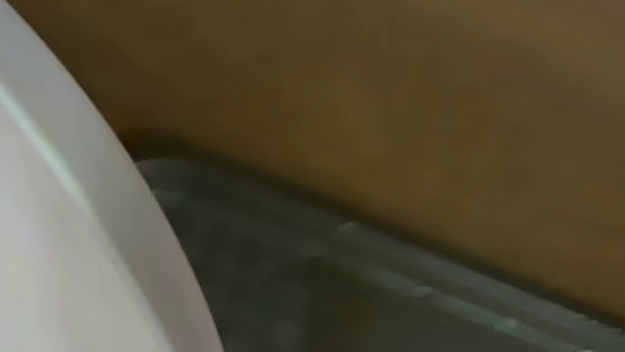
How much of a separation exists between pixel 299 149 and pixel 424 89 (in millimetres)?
80

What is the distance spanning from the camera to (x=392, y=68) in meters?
0.350

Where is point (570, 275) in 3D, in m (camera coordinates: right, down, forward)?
(0.132, 0.053, 0.347)

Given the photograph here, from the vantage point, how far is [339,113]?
331mm

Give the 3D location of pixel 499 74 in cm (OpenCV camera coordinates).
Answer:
(10.0, -5.5, 37.2)

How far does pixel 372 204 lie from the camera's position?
321 mm

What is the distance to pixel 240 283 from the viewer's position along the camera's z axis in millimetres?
283

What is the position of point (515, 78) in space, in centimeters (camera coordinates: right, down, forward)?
(11.0, -5.3, 37.5)

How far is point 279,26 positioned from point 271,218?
10.3cm

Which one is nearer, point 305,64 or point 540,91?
point 305,64

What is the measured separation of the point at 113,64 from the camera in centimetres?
29.9

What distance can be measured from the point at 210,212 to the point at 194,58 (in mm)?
79

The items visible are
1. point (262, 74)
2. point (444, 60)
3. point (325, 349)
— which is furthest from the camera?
point (444, 60)

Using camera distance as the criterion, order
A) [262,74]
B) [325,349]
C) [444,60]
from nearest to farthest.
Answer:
[325,349], [262,74], [444,60]

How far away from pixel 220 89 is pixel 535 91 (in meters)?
0.178

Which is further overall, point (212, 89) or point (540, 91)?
point (540, 91)

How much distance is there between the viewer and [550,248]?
34.8 centimetres

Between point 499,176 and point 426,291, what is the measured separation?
8.0cm

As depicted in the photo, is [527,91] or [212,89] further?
[527,91]

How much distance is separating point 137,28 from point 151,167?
73 millimetres

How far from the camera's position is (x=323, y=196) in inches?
12.34

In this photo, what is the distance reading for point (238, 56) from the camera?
0.322m

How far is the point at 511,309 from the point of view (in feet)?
1.053
